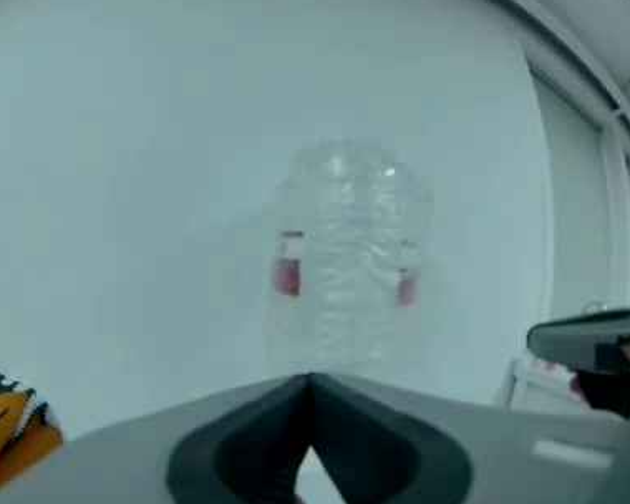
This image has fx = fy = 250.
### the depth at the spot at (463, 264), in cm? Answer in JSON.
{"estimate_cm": 77.1}

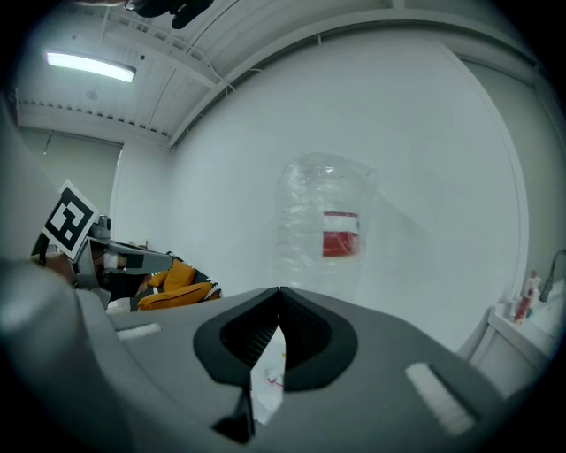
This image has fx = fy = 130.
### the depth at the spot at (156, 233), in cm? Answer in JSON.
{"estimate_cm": 204.4}

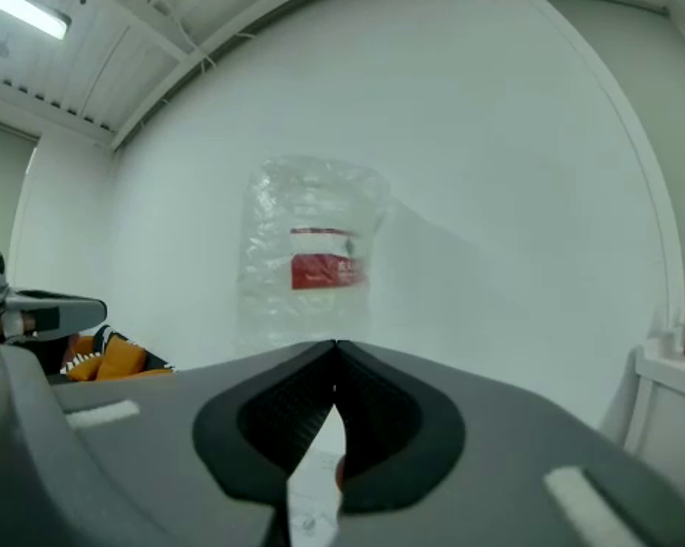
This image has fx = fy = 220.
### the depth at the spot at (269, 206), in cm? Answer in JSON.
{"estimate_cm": 41.3}

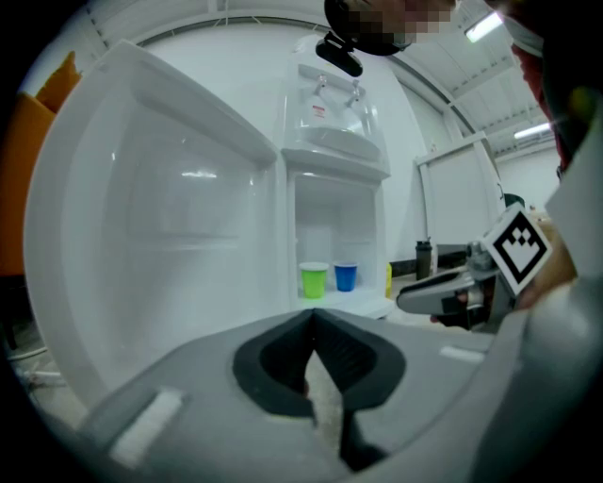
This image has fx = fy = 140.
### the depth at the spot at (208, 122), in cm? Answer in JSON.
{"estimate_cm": 12.7}

